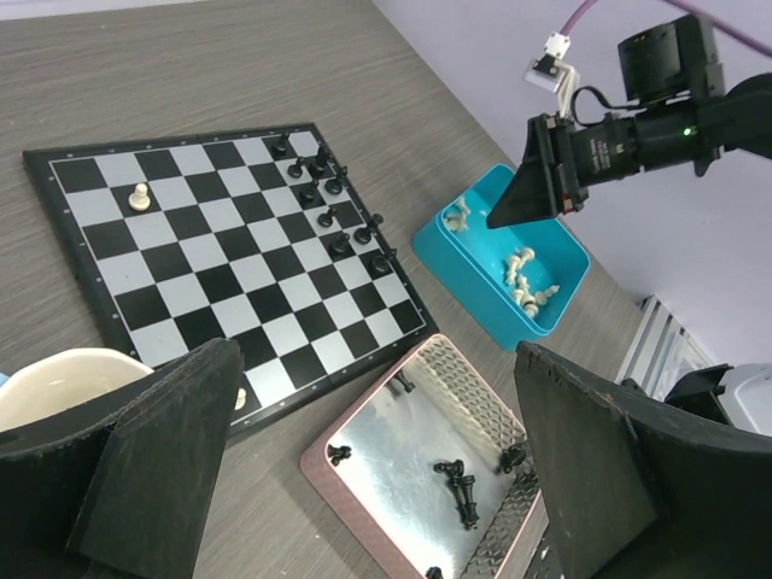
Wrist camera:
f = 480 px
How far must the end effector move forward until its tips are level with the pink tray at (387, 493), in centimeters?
4 centimeters
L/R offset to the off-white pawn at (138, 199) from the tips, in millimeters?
left: 201 millimeters
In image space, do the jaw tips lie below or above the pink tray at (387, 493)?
above
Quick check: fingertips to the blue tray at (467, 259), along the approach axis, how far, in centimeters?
27 centimeters
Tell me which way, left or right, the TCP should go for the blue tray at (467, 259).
right
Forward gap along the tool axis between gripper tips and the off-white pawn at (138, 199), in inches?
9 inches
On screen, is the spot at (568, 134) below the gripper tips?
no
